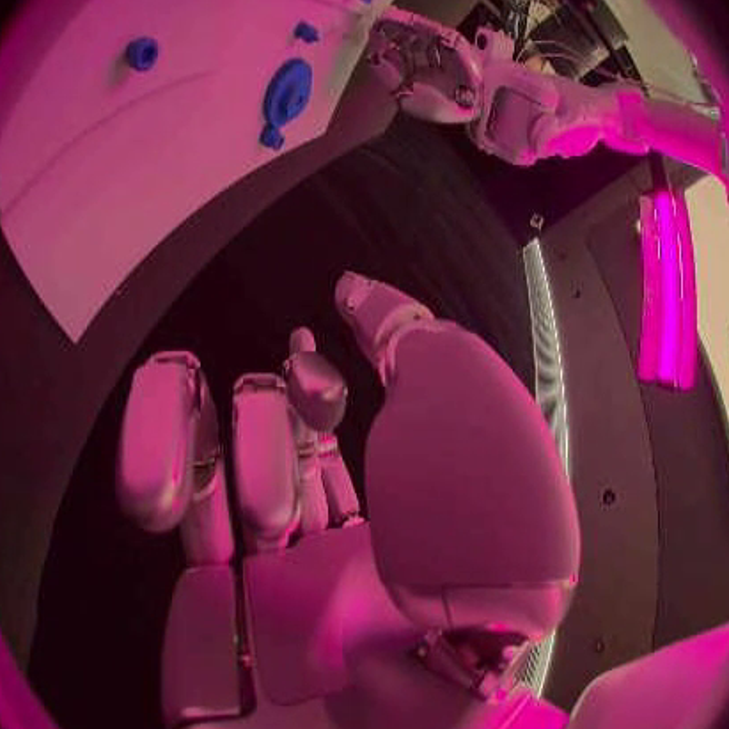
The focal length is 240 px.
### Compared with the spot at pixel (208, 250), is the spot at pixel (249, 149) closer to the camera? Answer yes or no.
yes

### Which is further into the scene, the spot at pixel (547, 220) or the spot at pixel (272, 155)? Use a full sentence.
Checking the spot at pixel (547, 220) against the spot at pixel (272, 155), the farther from the camera turns out to be the spot at pixel (547, 220).

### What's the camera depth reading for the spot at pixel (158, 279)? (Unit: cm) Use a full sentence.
The spot at pixel (158, 279) is at a depth of 18.6 cm.

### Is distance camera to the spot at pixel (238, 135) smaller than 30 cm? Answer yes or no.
yes

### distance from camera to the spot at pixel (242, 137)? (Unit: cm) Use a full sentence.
The z-distance from the camera to the spot at pixel (242, 137) is 17.5 cm.

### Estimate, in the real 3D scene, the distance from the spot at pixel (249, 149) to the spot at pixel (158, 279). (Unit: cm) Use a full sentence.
Taking depth into account, the spot at pixel (249, 149) and the spot at pixel (158, 279) are 14.0 cm apart.

